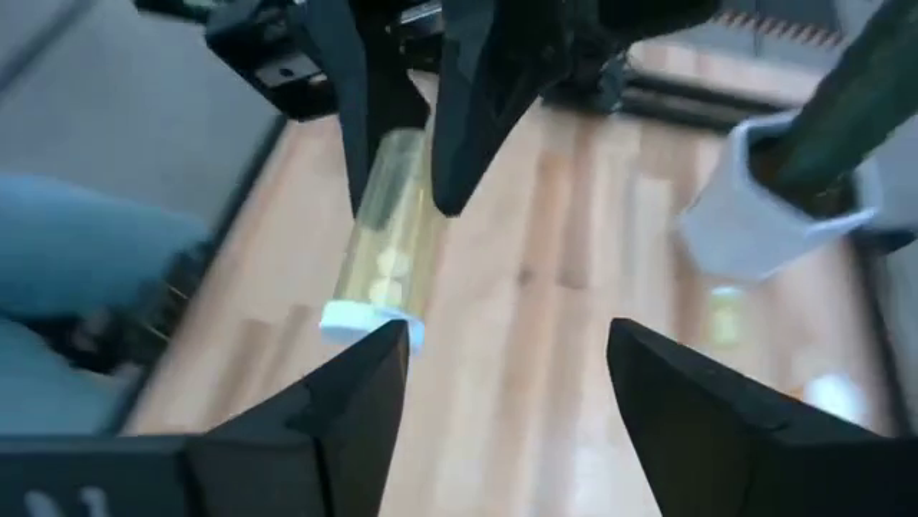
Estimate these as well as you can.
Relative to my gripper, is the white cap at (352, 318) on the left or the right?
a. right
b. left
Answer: b. left
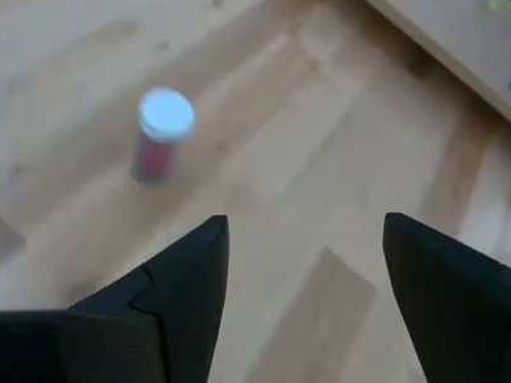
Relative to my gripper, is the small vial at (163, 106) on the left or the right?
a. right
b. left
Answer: b. left
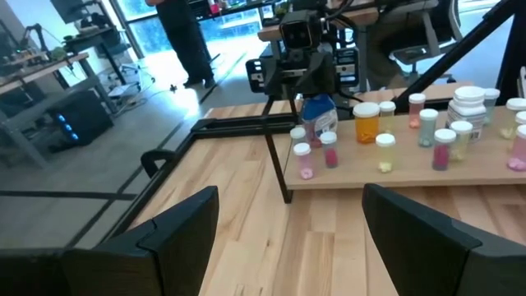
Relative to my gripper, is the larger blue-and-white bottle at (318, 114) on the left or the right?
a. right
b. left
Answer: a. right
